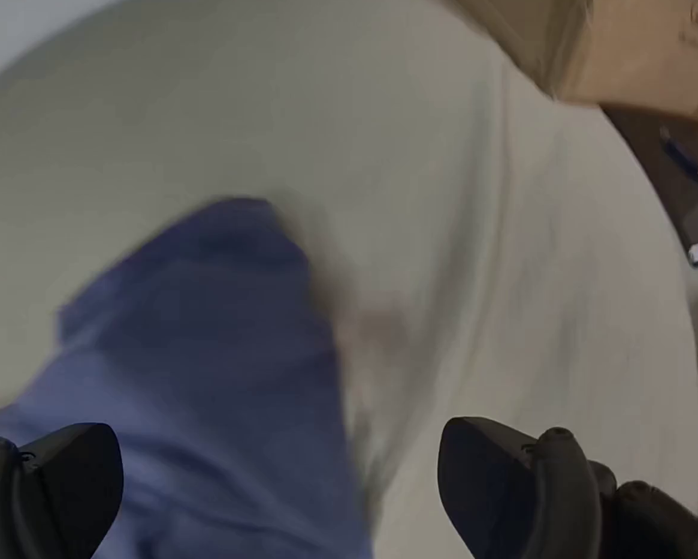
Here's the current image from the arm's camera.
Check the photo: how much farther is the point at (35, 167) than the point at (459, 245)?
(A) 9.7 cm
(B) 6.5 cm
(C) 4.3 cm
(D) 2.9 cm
(C)
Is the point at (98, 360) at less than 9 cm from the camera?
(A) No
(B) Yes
(A)
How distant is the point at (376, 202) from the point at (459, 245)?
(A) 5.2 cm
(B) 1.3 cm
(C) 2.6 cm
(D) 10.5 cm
(A)
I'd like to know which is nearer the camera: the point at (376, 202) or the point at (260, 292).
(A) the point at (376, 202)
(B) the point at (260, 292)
(B)
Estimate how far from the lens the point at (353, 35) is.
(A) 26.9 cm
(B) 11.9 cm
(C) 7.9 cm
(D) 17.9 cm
(A)
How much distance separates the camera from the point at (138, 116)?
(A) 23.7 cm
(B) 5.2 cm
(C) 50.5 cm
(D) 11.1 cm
(A)
